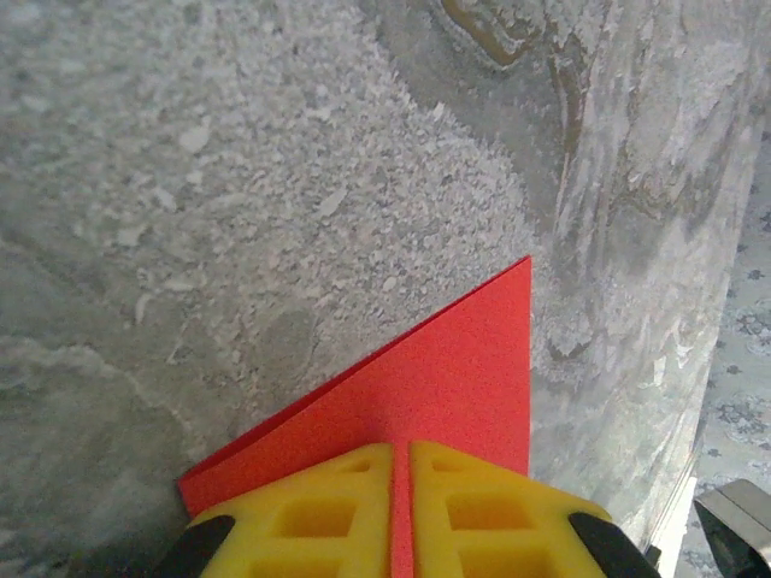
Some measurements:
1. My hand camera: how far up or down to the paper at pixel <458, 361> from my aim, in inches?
0.4 inches up.
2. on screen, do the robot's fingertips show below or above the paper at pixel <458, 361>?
Below.
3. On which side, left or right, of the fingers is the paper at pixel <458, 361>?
Right.
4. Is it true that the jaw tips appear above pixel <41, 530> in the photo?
Yes.
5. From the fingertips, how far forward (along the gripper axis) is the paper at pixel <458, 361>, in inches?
Approx. 0.9 inches.
